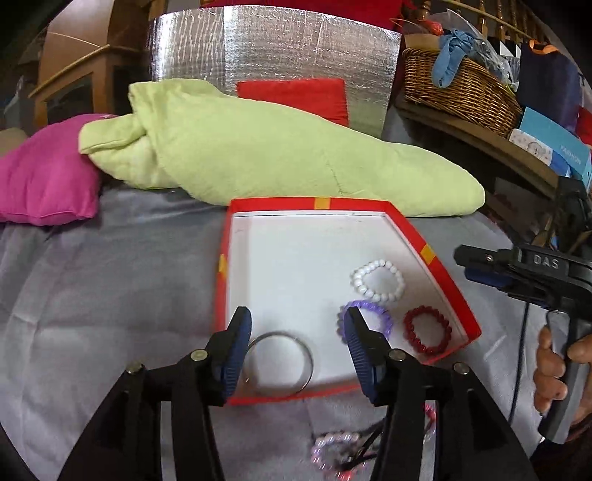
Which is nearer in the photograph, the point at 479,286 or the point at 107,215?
the point at 479,286

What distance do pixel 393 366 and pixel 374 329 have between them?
0.493 feet

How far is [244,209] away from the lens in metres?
0.329

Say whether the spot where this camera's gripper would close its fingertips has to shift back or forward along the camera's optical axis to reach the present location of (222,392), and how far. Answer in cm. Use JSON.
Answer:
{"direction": "back", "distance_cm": 6.4}

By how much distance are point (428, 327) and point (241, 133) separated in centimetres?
34.7

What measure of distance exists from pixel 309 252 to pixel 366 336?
0.200 metres

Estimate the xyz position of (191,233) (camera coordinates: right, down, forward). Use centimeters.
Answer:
(-15.5, -3.0, 31.1)

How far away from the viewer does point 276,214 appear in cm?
34.0

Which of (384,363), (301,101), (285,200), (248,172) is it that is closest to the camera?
(384,363)

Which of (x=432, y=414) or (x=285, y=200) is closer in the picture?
(x=432, y=414)

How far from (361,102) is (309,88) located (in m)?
0.241

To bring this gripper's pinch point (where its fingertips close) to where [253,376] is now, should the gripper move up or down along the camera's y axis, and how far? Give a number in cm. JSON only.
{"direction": "down", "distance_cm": 6.9}

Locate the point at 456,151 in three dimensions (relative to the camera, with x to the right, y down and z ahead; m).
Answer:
(0.772, -0.494, 0.804)

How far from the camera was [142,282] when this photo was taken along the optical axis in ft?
0.764

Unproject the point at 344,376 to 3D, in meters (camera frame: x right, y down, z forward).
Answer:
(0.043, 0.107, 0.177)

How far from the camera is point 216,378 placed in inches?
2.76

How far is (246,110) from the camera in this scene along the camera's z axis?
0.297 meters

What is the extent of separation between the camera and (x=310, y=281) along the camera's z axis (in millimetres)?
253

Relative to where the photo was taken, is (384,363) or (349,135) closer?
(384,363)

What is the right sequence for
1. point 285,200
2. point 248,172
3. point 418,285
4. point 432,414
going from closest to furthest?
point 432,414, point 418,285, point 248,172, point 285,200

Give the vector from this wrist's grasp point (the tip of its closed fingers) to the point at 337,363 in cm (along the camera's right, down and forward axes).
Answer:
(3.8, 6.3, 5.5)

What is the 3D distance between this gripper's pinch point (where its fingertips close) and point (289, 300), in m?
0.103

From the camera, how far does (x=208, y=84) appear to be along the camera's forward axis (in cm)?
36.9

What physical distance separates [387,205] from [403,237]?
70 millimetres

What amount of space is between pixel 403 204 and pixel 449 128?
0.510 m

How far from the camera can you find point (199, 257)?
0.274m

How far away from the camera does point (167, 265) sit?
0.257 meters
